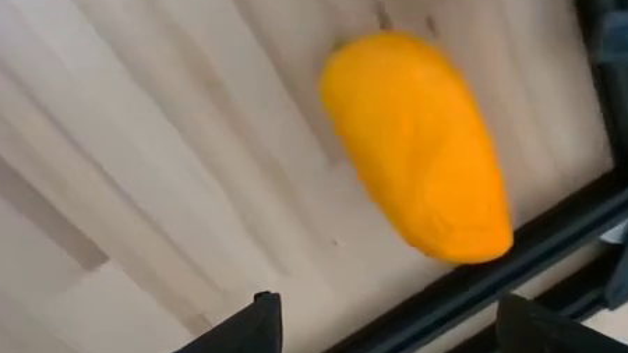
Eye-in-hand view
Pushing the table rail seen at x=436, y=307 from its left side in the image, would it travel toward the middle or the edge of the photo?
the edge
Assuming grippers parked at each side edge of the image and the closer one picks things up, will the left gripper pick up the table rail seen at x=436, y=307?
no
